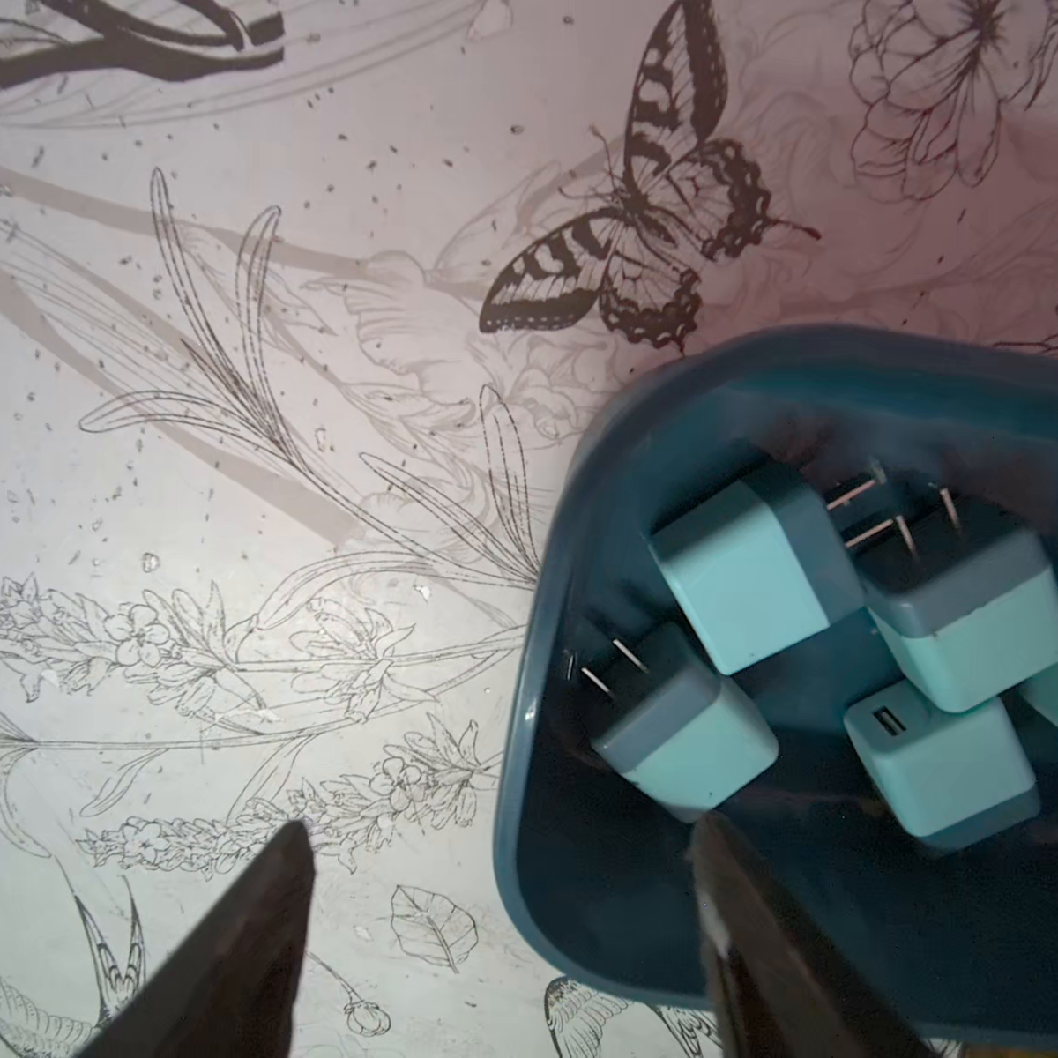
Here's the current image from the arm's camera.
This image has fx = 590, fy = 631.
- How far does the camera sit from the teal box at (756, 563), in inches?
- About 6 inches from the camera.
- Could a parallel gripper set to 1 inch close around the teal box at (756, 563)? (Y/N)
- N
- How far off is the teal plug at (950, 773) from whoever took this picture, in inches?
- Looks like 7 inches.
